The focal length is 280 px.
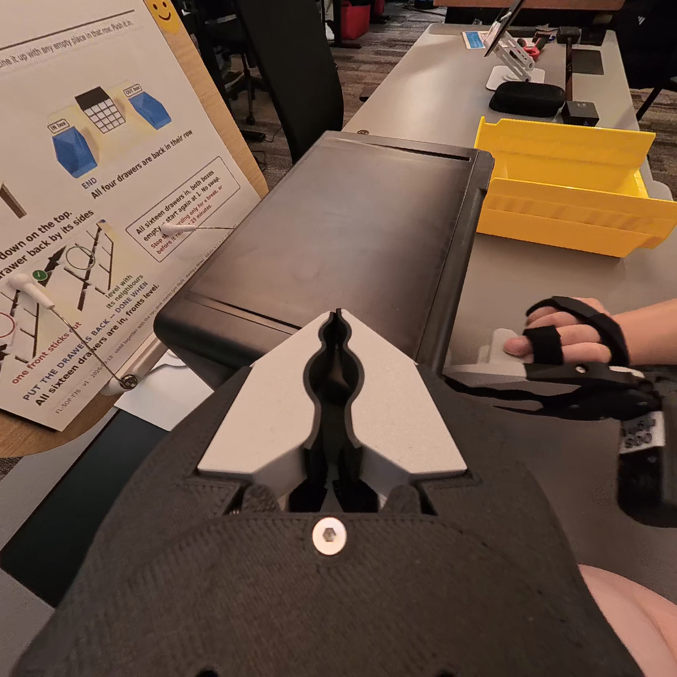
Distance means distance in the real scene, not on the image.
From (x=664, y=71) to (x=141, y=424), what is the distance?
245.3 cm

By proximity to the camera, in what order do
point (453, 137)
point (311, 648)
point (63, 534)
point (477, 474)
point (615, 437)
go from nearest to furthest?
point (311, 648) → point (477, 474) → point (63, 534) → point (615, 437) → point (453, 137)

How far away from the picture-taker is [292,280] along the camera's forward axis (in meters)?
0.17

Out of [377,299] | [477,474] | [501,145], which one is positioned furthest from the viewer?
[501,145]

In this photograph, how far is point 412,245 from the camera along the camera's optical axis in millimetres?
186

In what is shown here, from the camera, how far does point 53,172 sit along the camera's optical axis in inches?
7.41

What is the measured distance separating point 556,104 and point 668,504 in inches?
40.64

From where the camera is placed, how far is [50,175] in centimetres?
18.7

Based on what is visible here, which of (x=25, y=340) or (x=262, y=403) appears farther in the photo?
(x=25, y=340)

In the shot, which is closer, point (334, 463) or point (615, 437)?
point (334, 463)

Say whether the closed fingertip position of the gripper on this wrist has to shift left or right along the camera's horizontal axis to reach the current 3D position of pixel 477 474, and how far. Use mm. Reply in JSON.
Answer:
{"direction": "right", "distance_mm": 32}

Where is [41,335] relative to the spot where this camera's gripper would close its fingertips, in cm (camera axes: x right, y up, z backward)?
(-19.9, -1.2, -3.8)

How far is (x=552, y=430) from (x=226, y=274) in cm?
37.9

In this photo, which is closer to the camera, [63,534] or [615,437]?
[63,534]

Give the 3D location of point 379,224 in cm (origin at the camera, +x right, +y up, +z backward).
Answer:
(2.9, 8.0, -19.9)

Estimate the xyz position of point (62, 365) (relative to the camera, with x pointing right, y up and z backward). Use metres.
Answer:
(-0.193, -0.019, -0.199)

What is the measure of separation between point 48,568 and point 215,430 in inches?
14.80

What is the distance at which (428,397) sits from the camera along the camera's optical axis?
3.28 inches

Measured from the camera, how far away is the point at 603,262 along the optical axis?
46.3 cm

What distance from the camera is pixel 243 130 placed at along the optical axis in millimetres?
2190

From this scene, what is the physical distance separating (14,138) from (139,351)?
0.487ft

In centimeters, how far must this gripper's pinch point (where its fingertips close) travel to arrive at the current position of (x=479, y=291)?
36.6

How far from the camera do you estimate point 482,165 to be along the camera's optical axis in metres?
0.23

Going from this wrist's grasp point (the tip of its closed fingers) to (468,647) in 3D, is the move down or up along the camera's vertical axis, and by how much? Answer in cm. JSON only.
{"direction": "down", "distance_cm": 5.7}

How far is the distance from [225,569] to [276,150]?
2.56m

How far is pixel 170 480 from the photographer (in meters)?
0.06

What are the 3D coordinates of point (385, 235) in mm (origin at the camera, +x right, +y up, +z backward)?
(32, 70, -193)
